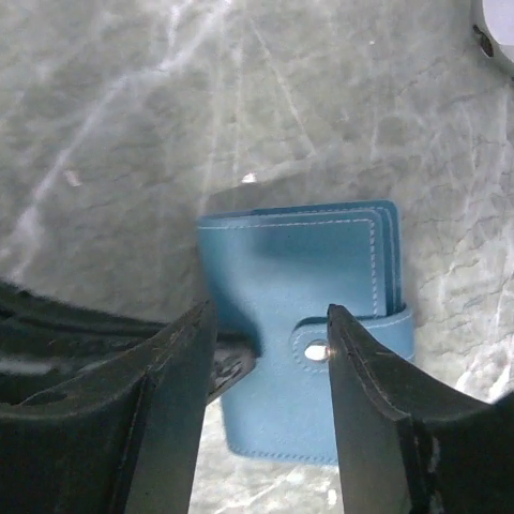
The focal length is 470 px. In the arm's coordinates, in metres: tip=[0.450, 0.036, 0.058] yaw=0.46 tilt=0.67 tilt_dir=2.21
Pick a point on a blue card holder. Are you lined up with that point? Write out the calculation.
Blue card holder: at (296, 259)
Spot straight below the gripper: (283, 286)
Gap right in the picture ≈ 0.004 m
Gap up in the picture ≈ 0.011 m
Picture right, in the arm's axes = (cos(yaw), sin(yaw)) = (cos(0.46), sin(0.46)) = (0.896, 0.444)
Picture up, in the arm's axes = (-sin(yaw), cos(yaw)) = (-0.444, 0.896)
Move = gap right × picture right + gap up × picture up = 0.004 × (0.896, 0.444) + 0.011 × (-0.444, 0.896) = (-0.001, 0.012) m
Goal = tip + move = (0.450, 0.036) + (-0.001, 0.012) = (0.449, 0.048) m
Distance to move = √((-0.001)² + 0.012²) = 0.012 m
Lined up (within 0.02 m)? 0.012 < 0.02, so yes
